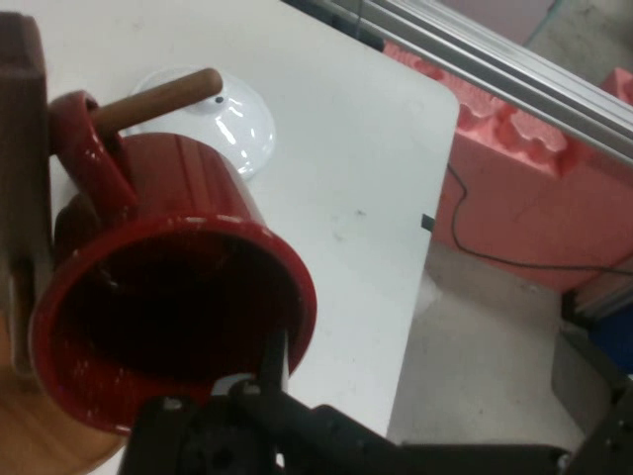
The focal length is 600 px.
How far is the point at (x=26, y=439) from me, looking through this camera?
It's 39.1 cm away.

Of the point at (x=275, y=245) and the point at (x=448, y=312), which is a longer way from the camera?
the point at (x=448, y=312)

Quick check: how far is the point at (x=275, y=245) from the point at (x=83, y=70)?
Straight line: 45.1 cm.

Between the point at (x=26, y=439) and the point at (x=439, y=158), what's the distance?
49.2 cm

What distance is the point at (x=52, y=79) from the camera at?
Approximately 55.8 cm.

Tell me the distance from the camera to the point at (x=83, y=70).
It's about 57.6 cm away.

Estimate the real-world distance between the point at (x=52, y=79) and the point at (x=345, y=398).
It comes to 39.2 cm.

